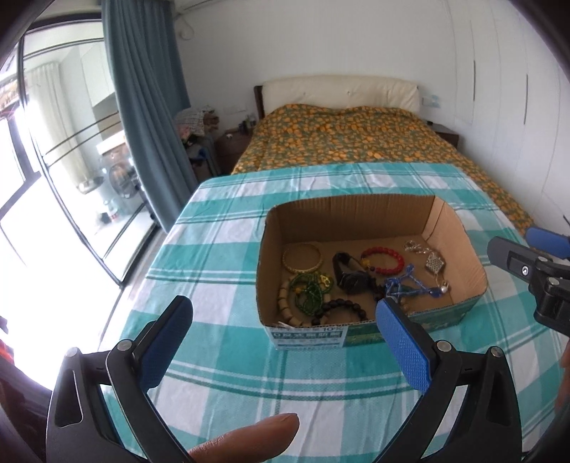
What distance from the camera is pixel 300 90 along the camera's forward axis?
1797 mm

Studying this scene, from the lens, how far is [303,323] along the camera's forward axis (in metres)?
0.272

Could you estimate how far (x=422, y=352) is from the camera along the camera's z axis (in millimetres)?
60

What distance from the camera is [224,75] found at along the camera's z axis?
1.832 meters

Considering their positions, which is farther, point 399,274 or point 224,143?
point 224,143

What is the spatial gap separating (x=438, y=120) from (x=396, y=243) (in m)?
2.666

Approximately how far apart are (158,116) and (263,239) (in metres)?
1.686

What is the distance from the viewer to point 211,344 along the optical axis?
0.276m

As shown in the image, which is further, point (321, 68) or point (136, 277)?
point (321, 68)

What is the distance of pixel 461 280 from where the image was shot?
0.793 ft

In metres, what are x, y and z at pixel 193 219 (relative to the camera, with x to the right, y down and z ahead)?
(-0.223, -0.040, 0.519)

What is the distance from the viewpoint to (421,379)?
0.055 meters

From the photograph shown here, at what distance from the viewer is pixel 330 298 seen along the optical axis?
0.958ft

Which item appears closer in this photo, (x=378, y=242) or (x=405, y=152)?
(x=378, y=242)

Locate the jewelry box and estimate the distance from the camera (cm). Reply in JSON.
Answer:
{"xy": [310, 333], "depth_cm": 21.4}

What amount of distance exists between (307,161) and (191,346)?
1281 mm

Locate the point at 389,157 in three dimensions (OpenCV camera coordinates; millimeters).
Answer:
(707, -523, 1279)

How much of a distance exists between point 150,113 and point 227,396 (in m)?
1.789
